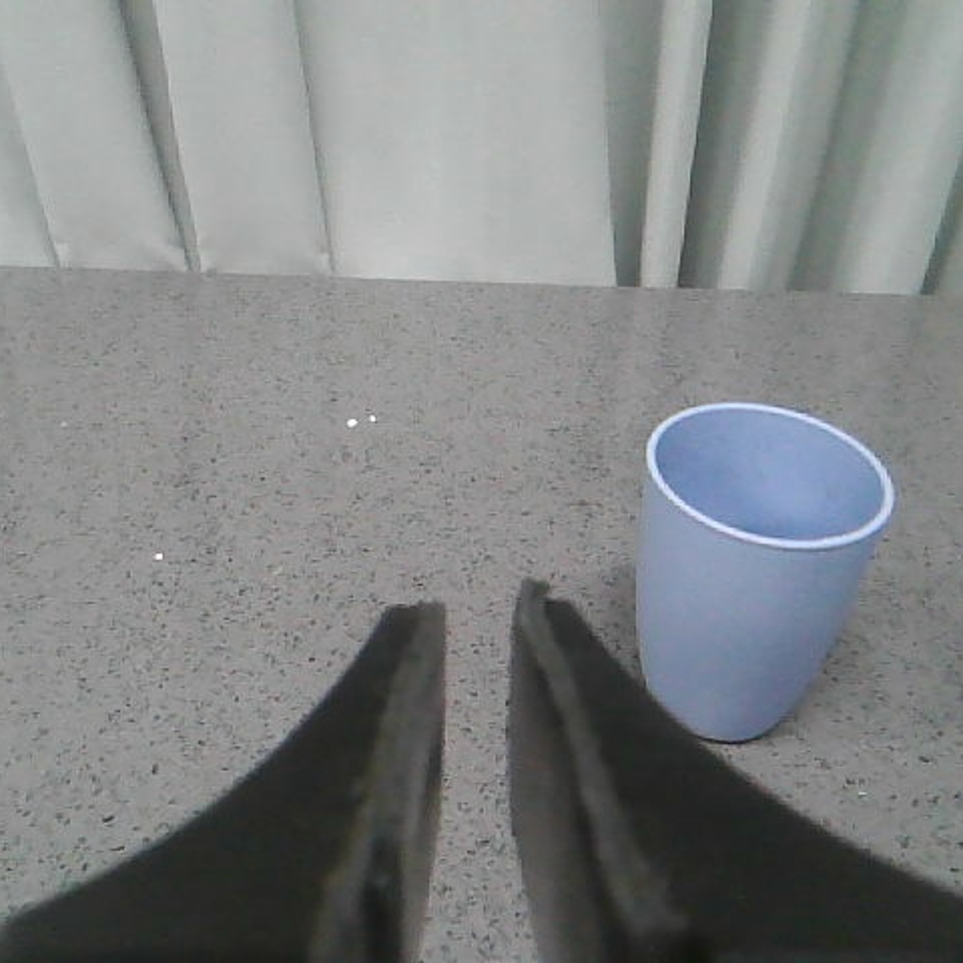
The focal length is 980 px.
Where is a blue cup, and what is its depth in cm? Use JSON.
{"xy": [765, 502], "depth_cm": 36.7}
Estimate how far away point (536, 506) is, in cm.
47.3
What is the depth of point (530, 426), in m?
0.530
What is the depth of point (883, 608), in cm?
42.2
